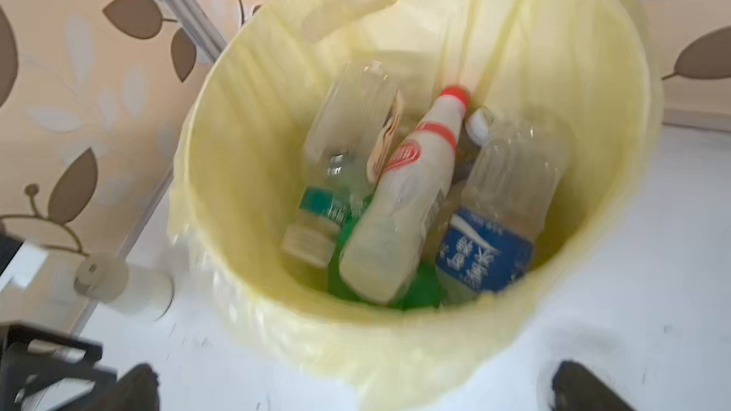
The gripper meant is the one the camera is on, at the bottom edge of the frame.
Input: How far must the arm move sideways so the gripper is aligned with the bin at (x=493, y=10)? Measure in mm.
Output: right: 104 millimetres
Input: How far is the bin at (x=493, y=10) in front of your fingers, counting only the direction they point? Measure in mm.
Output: around 255 millimetres
